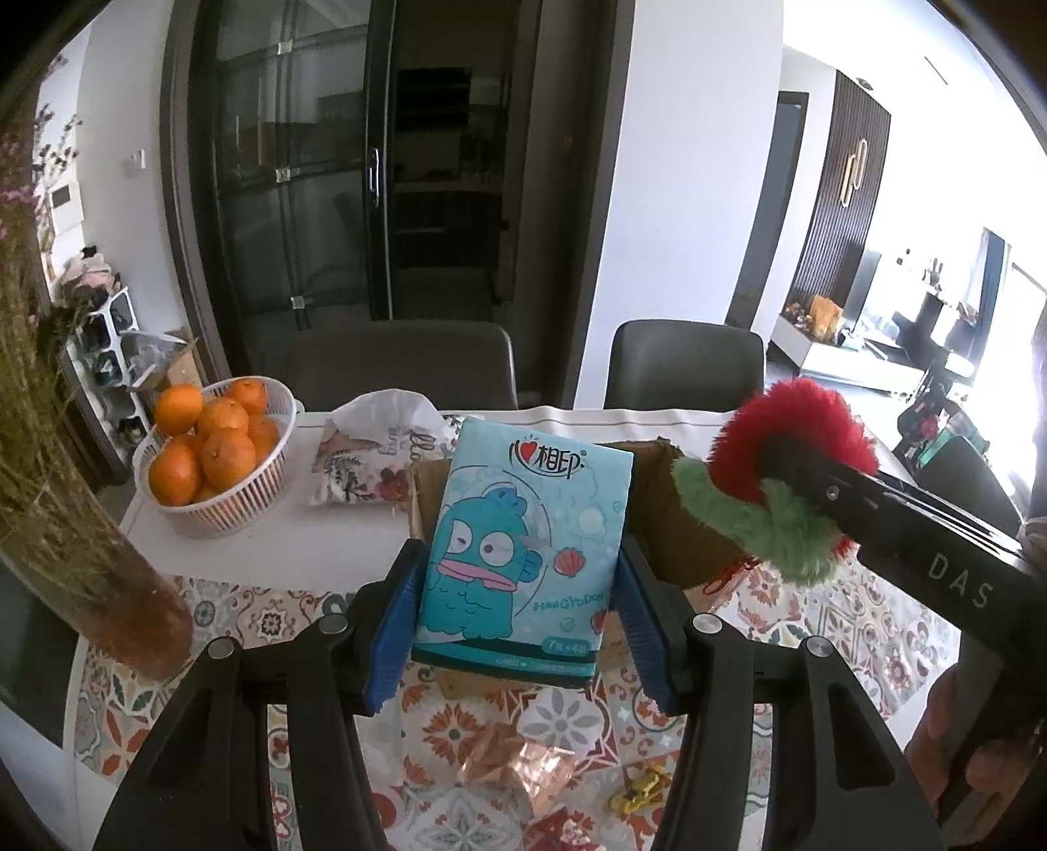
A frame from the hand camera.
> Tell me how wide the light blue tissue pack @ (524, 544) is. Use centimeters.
5 cm
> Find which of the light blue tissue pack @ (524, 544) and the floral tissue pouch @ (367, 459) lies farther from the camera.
The floral tissue pouch
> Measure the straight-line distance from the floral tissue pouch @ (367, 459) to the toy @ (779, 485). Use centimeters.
41 cm
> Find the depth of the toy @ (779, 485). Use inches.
5 in
